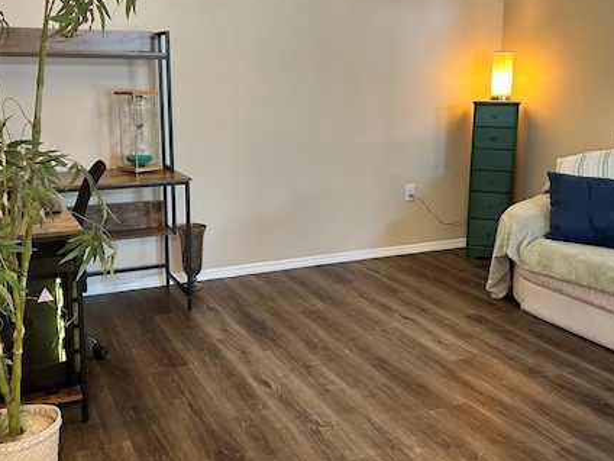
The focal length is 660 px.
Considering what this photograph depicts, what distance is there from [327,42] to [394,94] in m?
0.65

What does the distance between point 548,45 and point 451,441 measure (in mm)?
3170

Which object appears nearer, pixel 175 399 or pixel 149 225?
pixel 175 399

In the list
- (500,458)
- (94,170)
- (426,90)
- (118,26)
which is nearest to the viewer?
(500,458)

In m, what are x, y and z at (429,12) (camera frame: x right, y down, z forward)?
(0.89, -1.58, 4.69)

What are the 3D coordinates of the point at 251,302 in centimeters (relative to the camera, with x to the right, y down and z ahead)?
(-33, 43, 402)

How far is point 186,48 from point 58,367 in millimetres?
2184

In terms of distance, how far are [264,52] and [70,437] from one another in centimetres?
263

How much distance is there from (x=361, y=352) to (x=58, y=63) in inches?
91.8

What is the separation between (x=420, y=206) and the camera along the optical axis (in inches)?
199

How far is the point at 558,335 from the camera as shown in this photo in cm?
356

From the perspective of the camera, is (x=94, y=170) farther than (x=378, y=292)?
No

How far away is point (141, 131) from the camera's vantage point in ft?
13.1

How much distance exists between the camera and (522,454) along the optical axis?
2.48 metres

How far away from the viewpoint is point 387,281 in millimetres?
4423

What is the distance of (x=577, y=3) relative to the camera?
433cm

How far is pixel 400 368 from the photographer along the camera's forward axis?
3165mm

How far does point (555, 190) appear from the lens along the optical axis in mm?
3832

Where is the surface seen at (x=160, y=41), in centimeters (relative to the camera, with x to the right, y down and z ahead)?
(-88, -113, 390)

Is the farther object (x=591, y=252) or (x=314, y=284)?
(x=314, y=284)

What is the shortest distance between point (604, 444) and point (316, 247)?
253cm

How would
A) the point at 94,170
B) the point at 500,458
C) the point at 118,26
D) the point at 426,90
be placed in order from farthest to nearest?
the point at 426,90 > the point at 118,26 > the point at 94,170 > the point at 500,458

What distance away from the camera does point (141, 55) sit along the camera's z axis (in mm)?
3648
